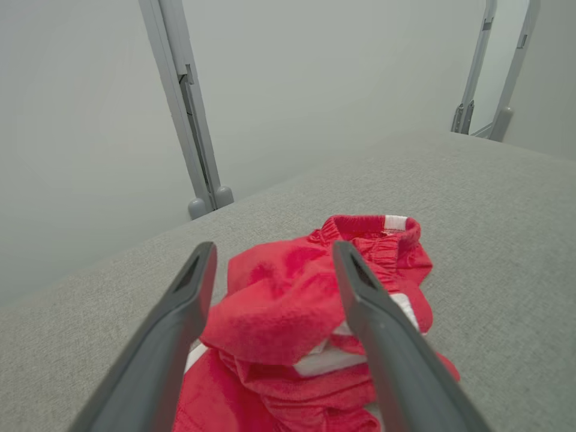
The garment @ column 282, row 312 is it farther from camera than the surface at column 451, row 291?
No.
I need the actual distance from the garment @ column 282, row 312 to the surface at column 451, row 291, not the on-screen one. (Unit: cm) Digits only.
18.1
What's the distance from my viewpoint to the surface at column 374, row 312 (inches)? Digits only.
2.9
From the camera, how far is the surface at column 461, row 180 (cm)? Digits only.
39.2
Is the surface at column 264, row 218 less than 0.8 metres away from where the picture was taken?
Yes.
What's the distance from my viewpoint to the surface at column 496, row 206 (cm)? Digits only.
33.6
